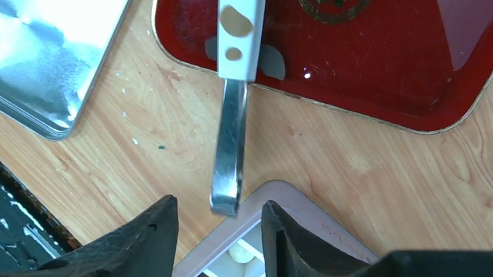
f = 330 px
1. Say right or left: where are the gripper jaws relative to the silver tray near (11, 37) in the photo?
right
2. Which way must the red tray near (392, 50) move to be centred horizontally in the photo, right or left?
left
